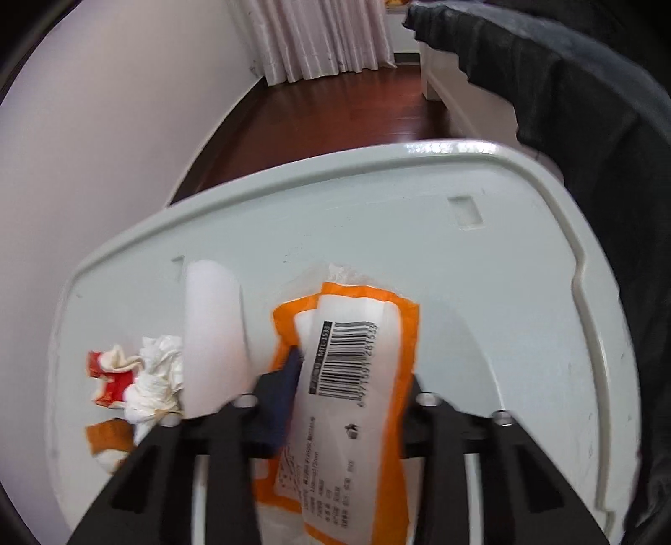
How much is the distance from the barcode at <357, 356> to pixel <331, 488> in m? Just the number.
0.050
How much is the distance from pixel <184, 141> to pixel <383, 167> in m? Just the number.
0.987
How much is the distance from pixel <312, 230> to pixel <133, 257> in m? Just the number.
0.209
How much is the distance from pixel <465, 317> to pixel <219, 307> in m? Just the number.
0.141
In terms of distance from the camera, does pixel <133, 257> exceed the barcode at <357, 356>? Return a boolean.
true
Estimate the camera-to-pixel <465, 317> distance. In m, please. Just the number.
0.127
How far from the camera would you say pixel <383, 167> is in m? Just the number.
0.182
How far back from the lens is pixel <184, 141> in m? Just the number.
0.755
